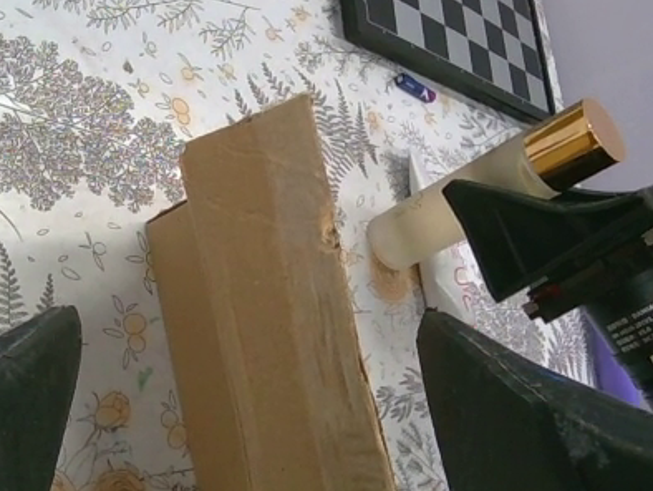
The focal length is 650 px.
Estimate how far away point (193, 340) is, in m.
0.316
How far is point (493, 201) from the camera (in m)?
0.373
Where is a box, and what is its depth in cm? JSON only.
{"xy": [285, 437], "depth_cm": 19.9}
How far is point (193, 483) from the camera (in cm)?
32.8
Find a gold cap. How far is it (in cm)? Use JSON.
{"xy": [575, 143], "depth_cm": 35.4}
